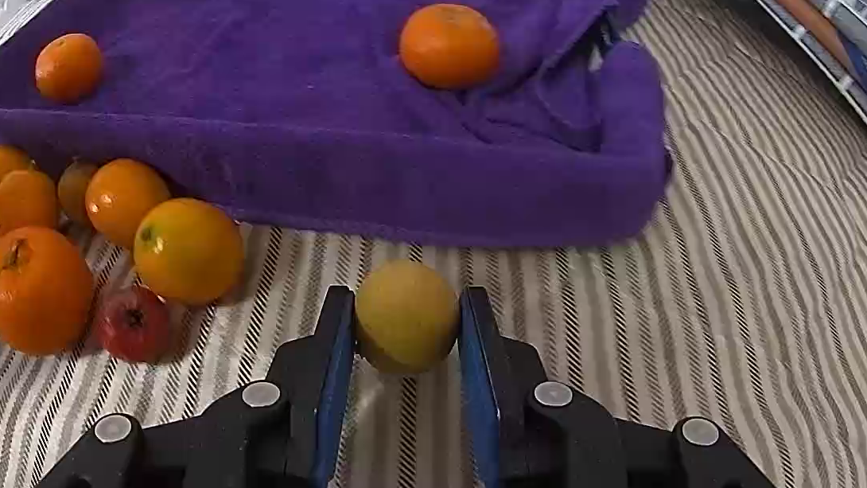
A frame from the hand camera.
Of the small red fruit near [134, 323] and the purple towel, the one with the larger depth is the purple towel.
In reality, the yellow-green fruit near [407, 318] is 2 cm wide.
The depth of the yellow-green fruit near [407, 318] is 10 cm.
